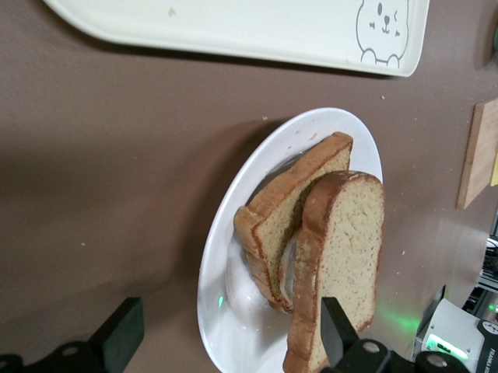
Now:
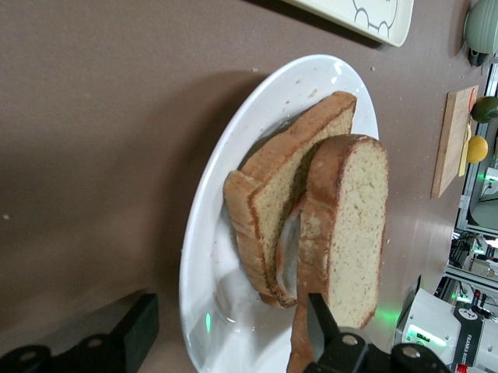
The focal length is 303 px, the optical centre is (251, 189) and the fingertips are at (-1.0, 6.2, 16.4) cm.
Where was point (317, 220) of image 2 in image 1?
[309, 246]
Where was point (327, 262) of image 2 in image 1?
[315, 280]
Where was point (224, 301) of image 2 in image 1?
[235, 304]
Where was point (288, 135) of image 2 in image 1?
[289, 175]
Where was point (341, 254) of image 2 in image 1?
[331, 274]
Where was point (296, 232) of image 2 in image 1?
[294, 253]
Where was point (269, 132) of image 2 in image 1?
[276, 169]
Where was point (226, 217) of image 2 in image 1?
[237, 239]
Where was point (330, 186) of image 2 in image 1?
[320, 220]
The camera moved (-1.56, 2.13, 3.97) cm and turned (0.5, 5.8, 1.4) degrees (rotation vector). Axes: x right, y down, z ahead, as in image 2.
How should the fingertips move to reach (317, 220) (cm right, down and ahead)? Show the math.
Same point in image 1: (309, 246)
Lens distortion: small
Without the rotation = (309, 246) rotated by (-0.5, -5.8, -1.4) degrees = (279, 247)
Parallax in x = 279 − 317 = -38 px
Pixels from centre = 279 − 251 = 28 px
Depth = (focal length × move right − pixels from centre × move ahead) ÷ parallax = (303 × (-1.56) − 28 × 3.97) ÷ (-38) = (-472.68 − 111.16) ÷ (-38) = -583.84 ÷ (-38) = 15.4 cm
Right of the camera = (x − centre x) × depth ÷ focal length = (317 − 251) × 15.4 ÷ 303 = 3.4 cm
Down from the camera = (y − centre y) × depth ÷ focal length = (220 − 189) × 15.4 ÷ 303 = 1.6 cm
From the fingertips = (right, down, depth) − fingertips = (3.4, 1.6, 15.4) − (-1.0, 6.2, 16.4) = (4.4, -4.6, -1.0) cm
Would closing now pinch that exact spot? no
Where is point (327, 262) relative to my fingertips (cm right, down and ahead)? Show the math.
Same point in image 1: (315, 280)
Lens distortion: small
Without the rotation = (315, 280) rotated by (-0.5, -5.8, -1.4) degrees = (286, 280)
Parallax in x = 286 − 327 = -41 px
Pixels from centre = 286 − 251 = 35 px
Depth = (focal length × move right − pixels from centre × move ahead) ÷ parallax = (303 × (-1.56) − 35 × 3.97) ÷ (-41) = (-472.68 − 138.95) ÷ (-41) = -611.63 ÷ (-41) = 14.9 cm
Right of the camera = (x − centre x) × depth ÷ focal length = (327 − 251) × 14.9 ÷ 303 = 3.7 cm
Down from the camera = (y − centre y) × depth ÷ focal length = (262 − 189) × 14.9 ÷ 303 = 3.6 cm
From the fingertips = (right, down, depth) − fingertips = (3.7, 3.6, 14.9) − (-1.0, 6.2, 16.4) = (4.7, -2.6, -1.5) cm
Would closing now pinch that exact spot? no
